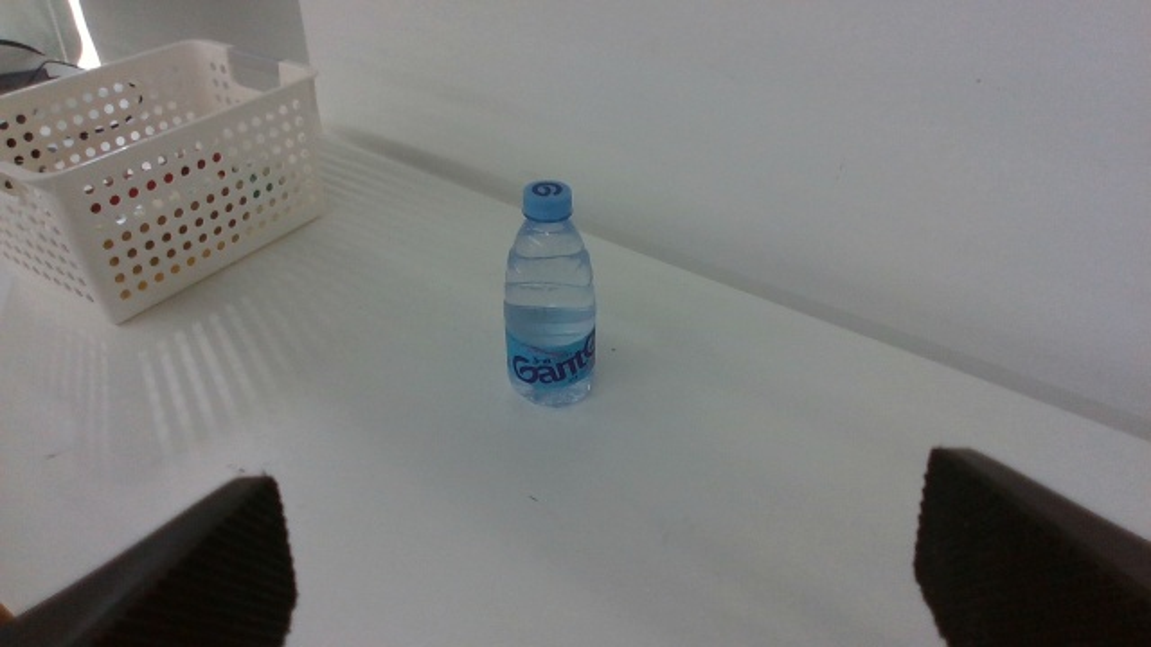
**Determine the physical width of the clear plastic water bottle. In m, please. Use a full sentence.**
Measured across, the clear plastic water bottle comes to 0.060 meters.

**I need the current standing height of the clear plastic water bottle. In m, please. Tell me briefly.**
The clear plastic water bottle stands 0.166 meters high.

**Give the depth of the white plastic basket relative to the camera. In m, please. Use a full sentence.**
Along the camera's viewing axis, the white plastic basket is 0.629 meters out.

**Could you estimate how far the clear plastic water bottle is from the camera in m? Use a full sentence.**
In camera coordinates, the clear plastic water bottle has a depth of 0.542 meters.

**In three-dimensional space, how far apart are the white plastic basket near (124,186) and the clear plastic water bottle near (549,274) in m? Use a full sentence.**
The actual distance between the white plastic basket near (124,186) and the clear plastic water bottle near (549,274) is close to 0.348 meters.

